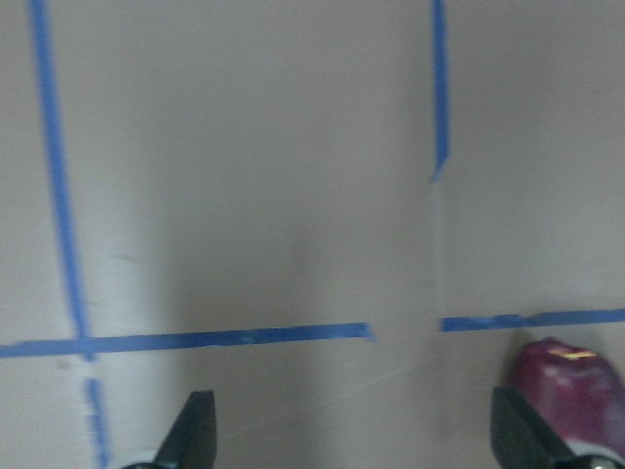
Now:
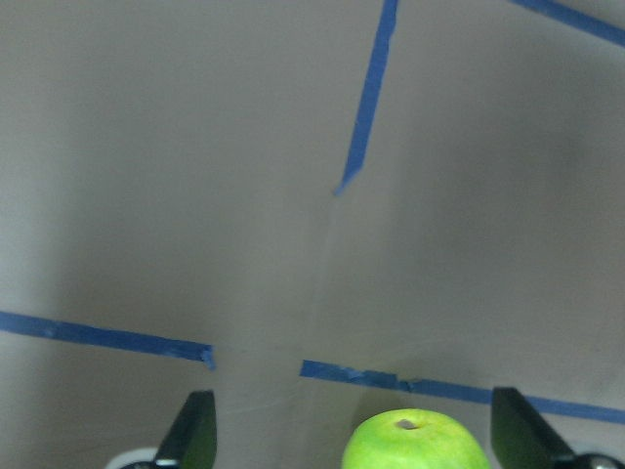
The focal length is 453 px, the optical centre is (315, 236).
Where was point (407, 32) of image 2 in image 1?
out of view
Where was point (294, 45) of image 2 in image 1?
[425, 35]
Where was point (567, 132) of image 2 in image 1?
out of view
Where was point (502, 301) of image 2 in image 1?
out of view
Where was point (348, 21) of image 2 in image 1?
out of view
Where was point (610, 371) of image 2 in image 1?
out of view
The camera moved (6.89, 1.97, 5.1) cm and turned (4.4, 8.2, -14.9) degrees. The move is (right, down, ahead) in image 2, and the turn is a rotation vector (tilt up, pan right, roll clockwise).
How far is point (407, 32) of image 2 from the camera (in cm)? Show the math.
In image 1: out of view, so can't triangulate
Estimated depth ≈ 27.5 cm
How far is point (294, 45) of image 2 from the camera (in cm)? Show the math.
In image 1: (425, 35)
Lens distortion: small
Without the rotation = (425, 35) rotated by (-4.4, -8.2, 14.9) degrees = (397, 105)
Parallax in x = 397 - 294 = 103 px
Pixels from centre = 397 - 315 = 82 px
Depth = (focal length · move right - pixels from centre · move ahead) / parallax = (453 · 6.89 - 82 · 5.1) / 103 = (3121.17 - 418.2) / 103 = 2702.97 / 103 = 26.2 cm
